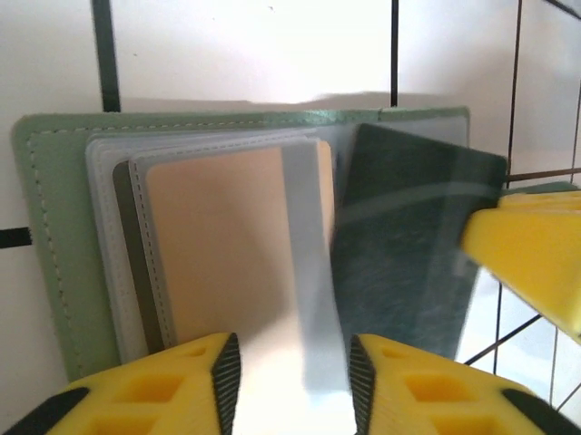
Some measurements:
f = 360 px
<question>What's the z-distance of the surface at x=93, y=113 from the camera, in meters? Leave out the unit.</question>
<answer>0.079</answer>
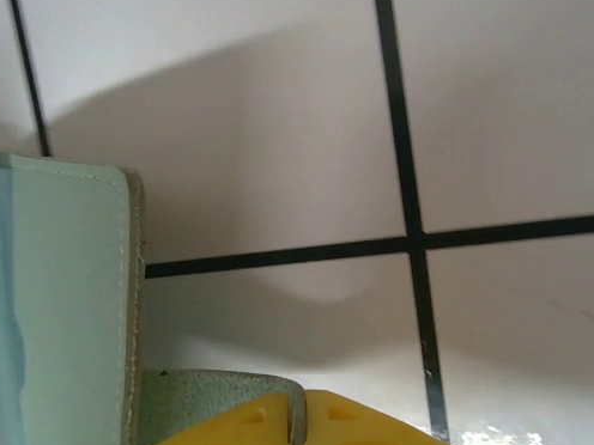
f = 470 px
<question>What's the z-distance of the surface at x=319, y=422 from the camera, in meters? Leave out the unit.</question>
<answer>0.075</answer>
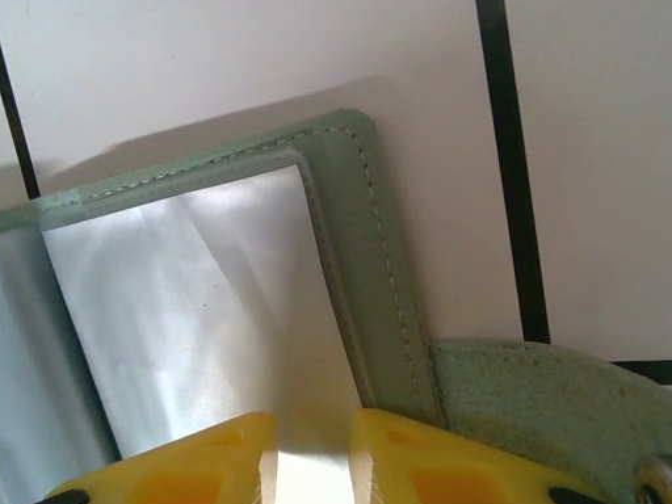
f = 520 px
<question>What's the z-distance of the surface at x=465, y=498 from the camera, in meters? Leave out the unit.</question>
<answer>0.073</answer>
